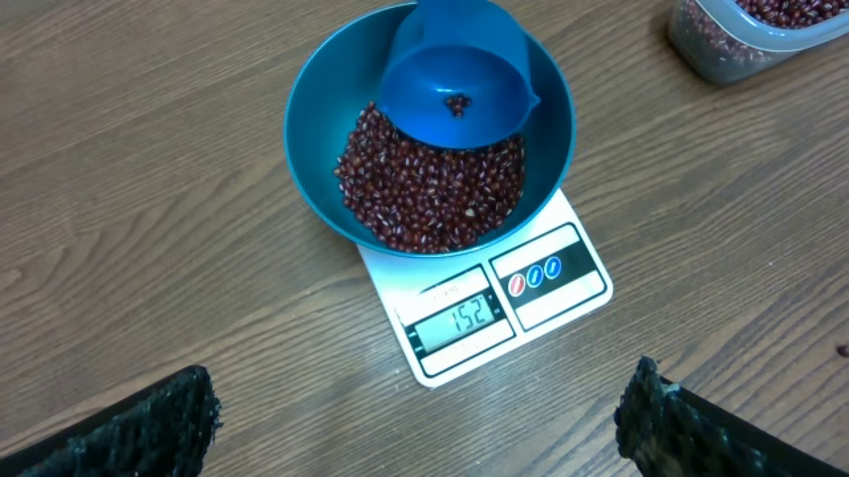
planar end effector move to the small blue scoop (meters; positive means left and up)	(-0.02, 0.07)
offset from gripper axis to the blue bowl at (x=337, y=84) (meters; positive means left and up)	(0.06, 0.04)
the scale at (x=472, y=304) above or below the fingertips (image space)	above
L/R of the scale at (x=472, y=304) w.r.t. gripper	right
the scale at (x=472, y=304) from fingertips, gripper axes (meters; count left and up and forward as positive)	(-0.03, -0.10, 0.18)
